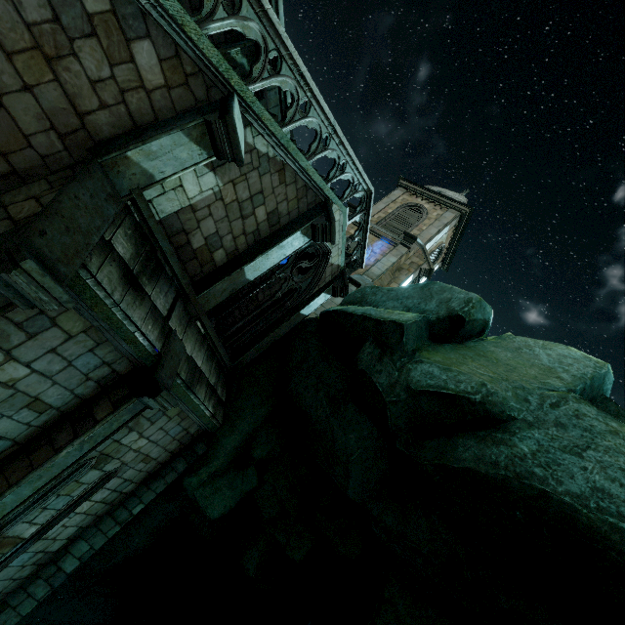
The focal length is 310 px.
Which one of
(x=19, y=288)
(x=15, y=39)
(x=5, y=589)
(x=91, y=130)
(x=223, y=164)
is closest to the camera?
(x=19, y=288)

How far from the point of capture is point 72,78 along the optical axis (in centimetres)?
388

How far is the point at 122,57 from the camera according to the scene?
409cm

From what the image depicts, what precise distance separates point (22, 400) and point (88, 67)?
469cm

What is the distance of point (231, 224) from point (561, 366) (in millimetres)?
7311

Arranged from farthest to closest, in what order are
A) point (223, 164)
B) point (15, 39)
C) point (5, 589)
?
point (5, 589) > point (223, 164) > point (15, 39)

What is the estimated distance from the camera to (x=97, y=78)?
4043 millimetres

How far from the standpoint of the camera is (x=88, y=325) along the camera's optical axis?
186 inches

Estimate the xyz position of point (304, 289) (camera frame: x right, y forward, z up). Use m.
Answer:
(-0.28, 10.70, 0.79)

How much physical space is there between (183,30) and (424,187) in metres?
20.8

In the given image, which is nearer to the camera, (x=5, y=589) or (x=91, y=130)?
(x=91, y=130)

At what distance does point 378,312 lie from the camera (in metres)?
7.74

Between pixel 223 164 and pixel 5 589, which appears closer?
pixel 223 164

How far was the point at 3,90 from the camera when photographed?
3531 mm

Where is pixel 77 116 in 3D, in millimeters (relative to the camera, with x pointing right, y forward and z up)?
(-3083, 4102, 2570)

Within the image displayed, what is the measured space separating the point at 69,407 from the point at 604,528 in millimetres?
7896

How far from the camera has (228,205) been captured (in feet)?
21.6

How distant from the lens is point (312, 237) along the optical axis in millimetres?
8570

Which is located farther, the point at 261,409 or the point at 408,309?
the point at 261,409

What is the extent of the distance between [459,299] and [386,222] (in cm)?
1480

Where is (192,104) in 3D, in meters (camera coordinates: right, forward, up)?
(-1.92, 5.02, 3.33)

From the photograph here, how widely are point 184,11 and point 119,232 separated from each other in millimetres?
3066

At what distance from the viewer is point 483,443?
529 cm
